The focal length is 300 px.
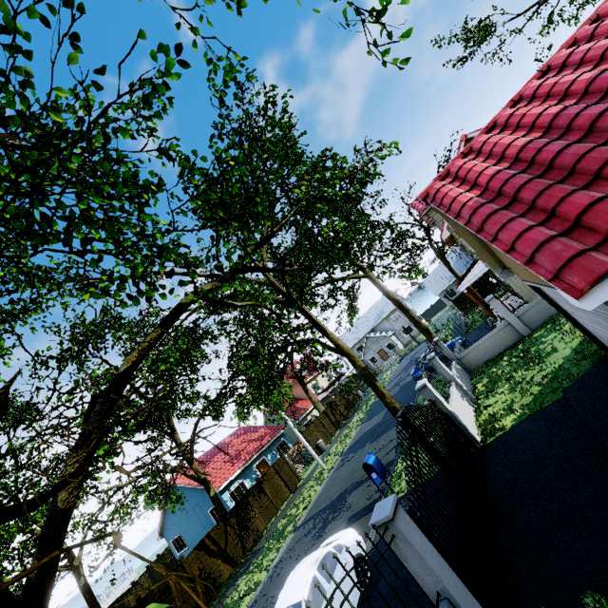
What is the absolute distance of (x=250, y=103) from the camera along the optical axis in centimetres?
750

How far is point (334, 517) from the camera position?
1341 centimetres

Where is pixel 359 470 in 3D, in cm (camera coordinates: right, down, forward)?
(297, 891, 1625)

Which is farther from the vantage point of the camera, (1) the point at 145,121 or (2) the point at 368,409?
(2) the point at 368,409

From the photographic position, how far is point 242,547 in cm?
1820

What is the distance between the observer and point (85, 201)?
3199 mm

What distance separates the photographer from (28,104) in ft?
8.59

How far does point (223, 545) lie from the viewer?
17.6 m

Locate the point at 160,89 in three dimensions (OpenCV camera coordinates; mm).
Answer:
(-1323, -1970, 2795)

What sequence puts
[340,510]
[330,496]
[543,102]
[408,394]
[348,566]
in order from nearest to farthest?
[543,102] < [348,566] < [340,510] < [330,496] < [408,394]

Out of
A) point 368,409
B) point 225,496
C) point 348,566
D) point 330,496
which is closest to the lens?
point 348,566

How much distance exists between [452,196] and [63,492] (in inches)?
290

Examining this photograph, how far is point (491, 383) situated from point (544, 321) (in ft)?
13.7

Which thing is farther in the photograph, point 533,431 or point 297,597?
point 533,431

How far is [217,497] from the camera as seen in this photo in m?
20.1

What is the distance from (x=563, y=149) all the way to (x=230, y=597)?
789 inches

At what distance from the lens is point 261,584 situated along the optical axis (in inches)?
519

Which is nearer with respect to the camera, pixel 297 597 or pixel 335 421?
pixel 297 597

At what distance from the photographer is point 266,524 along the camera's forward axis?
20062 mm

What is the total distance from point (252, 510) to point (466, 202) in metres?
22.3

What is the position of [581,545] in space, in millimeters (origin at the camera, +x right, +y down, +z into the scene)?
(4303, 3744, 4707)

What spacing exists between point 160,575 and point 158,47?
4069 centimetres

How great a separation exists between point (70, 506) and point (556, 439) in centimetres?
935
